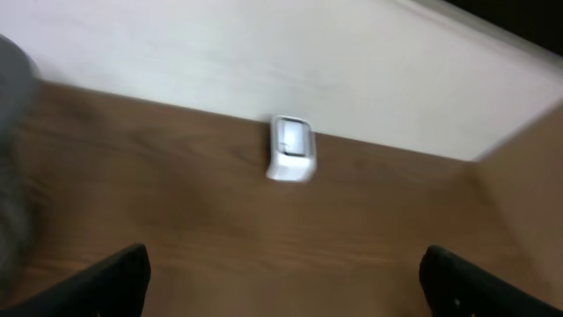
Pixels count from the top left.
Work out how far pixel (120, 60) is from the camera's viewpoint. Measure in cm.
It's roughly 52.2 cm from the lens.
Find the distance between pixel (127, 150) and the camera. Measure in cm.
I'd estimate 52.0 cm.
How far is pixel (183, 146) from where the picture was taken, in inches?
Depth: 22.6 in.
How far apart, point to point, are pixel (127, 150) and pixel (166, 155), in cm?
The distance is about 6.8 cm.
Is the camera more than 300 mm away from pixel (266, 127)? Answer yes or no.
Yes
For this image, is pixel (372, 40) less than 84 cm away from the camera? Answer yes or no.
Yes
